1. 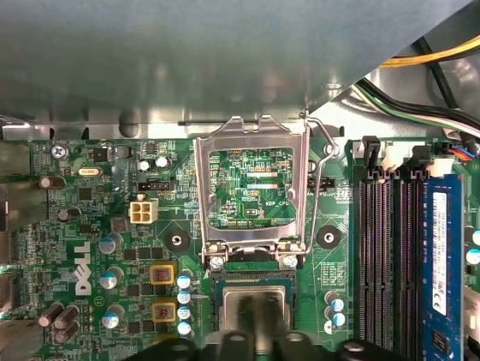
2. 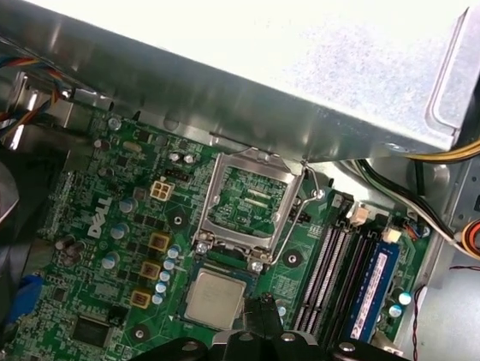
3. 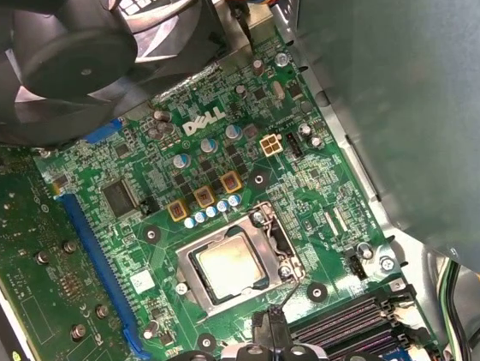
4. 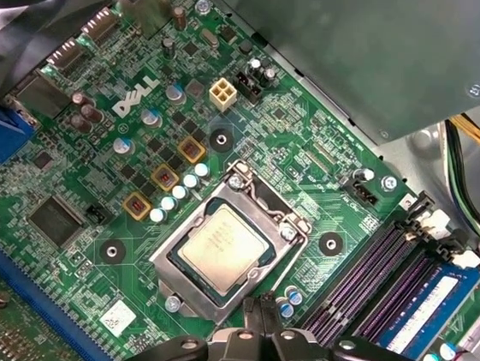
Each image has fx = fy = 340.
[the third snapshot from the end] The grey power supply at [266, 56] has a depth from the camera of 6.8 cm.
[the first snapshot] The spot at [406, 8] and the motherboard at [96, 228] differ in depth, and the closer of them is the spot at [406, 8].
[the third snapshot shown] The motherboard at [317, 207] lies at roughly 19.9 cm from the camera.
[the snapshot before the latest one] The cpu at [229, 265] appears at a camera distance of 20.0 cm.
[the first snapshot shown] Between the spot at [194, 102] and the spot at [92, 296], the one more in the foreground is the spot at [194, 102].
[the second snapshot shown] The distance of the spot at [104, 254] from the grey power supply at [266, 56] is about 18.1 cm.
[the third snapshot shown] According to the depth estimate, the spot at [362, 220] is 19.6 cm from the camera.
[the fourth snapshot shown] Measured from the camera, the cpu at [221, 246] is 15.9 cm away.
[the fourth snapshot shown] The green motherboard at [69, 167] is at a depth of 16.4 cm.
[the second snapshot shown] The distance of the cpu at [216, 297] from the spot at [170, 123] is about 11.2 cm.
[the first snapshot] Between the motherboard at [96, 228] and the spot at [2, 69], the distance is 10.0 cm.
